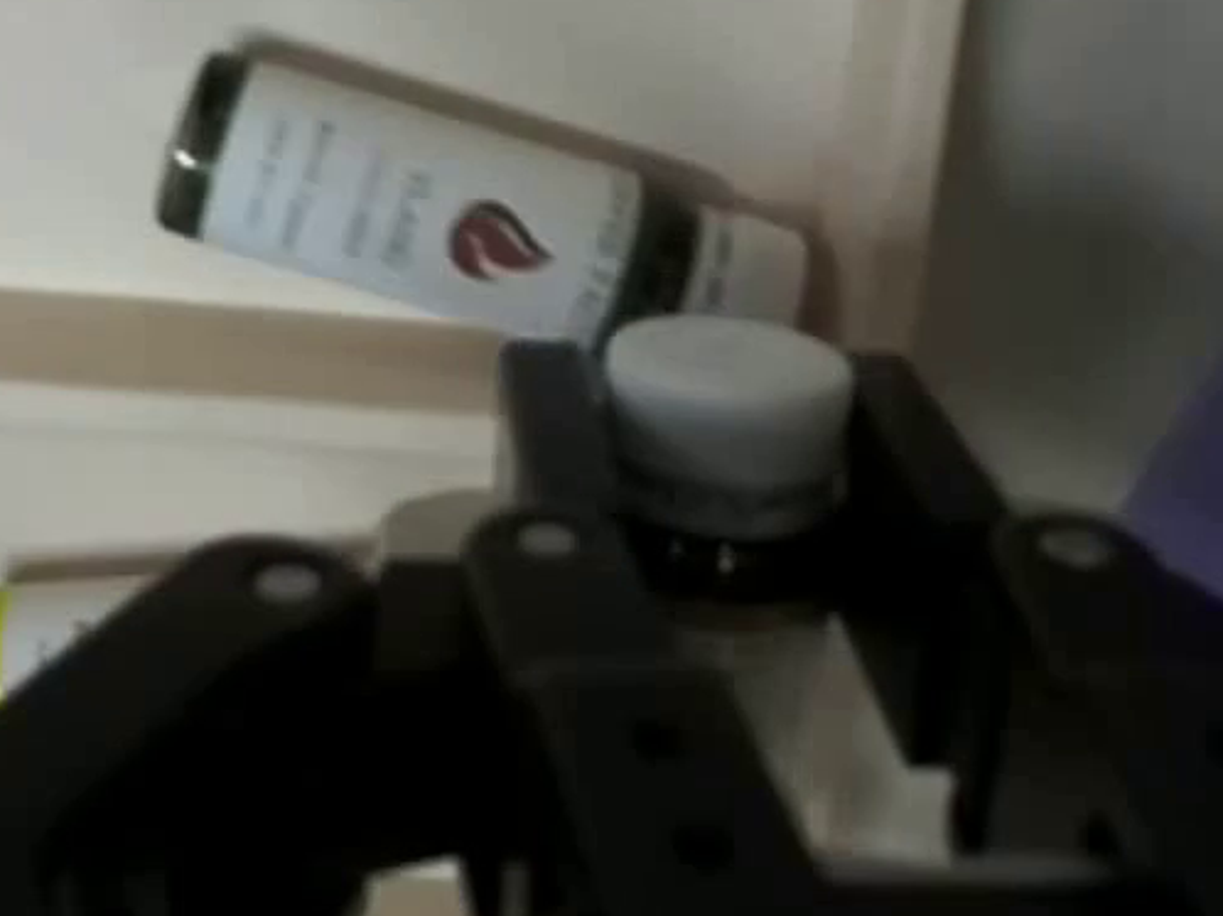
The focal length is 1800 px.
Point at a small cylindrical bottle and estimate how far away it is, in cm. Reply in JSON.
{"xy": [332, 180], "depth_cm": 21.6}
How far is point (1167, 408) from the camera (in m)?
0.245
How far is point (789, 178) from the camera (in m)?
0.233
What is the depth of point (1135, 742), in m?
0.098
